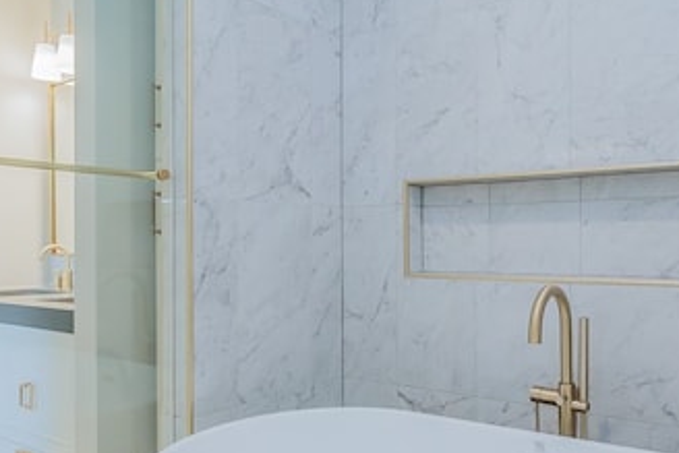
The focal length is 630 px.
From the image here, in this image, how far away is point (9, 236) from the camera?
5.27ft

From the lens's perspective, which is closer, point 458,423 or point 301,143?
point 458,423

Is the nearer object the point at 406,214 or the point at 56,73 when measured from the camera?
the point at 56,73

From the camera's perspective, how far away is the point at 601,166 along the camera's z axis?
1609 mm

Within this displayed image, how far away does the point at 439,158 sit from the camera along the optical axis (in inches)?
77.3

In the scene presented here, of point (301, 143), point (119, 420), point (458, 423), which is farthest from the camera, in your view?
point (301, 143)

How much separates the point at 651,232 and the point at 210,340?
4.15 feet

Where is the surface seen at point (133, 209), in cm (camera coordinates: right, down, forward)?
(-55, -4, 185)

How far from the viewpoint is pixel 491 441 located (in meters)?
1.44

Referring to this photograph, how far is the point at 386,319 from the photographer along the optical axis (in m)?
2.06

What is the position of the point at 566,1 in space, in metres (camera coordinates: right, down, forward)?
(0.64, -0.63, 1.73)

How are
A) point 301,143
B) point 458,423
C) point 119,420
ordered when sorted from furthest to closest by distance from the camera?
point 301,143 > point 119,420 > point 458,423

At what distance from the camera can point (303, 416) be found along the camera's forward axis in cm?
166

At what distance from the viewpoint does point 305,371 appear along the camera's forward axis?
2071 mm

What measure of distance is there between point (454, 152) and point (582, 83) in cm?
43

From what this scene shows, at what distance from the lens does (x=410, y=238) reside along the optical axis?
2.03 meters

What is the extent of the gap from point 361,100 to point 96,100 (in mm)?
811

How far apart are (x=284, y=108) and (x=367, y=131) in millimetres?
280

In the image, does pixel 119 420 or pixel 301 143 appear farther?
pixel 301 143

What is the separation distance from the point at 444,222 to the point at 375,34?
26.9 inches

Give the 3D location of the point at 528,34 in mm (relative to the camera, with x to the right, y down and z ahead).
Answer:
(554, -555, 1796)

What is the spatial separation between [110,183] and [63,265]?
0.25 metres

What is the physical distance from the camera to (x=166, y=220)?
185cm
